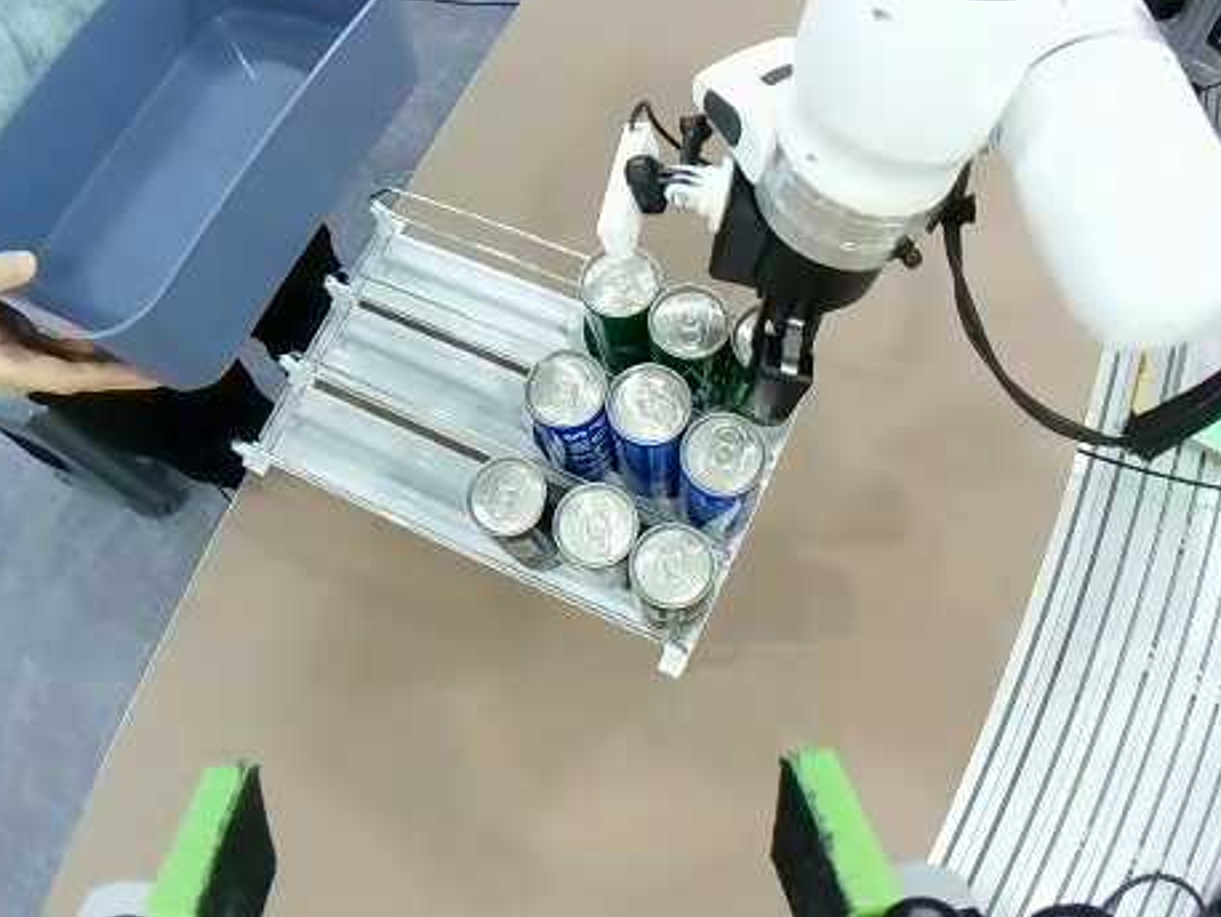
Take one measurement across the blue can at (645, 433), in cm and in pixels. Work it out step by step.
True span ≈ 4.1 cm
Edge pixels: (614, 433), (683, 433)
Apparent span = 683 - 614 = 69 px
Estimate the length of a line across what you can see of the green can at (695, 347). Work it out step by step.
True span ≈ 4.6 cm
Edge pixels: (651, 347), (726, 347)
Apparent span = 726 - 651 = 75 px
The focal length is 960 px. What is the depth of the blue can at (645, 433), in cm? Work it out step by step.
Depth = focal length × true span / apparent span = 960 × 4.1 / 69 = 57.0 cm
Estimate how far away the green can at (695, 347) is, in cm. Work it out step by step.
Depth = focal length × true span / apparent span = 960 × 4.6 / 75 = 58.9 cm
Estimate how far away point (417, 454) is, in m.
0.733
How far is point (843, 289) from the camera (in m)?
0.456
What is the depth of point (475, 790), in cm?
66.5
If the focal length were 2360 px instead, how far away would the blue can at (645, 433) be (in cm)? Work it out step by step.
Depth = focal length × true span / apparent span = 2360 × 4.1 / 69 = 140.2 cm
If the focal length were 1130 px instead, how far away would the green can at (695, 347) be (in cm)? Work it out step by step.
Depth = focal length × true span / apparent span = 1130 × 4.6 / 75 = 69.3 cm
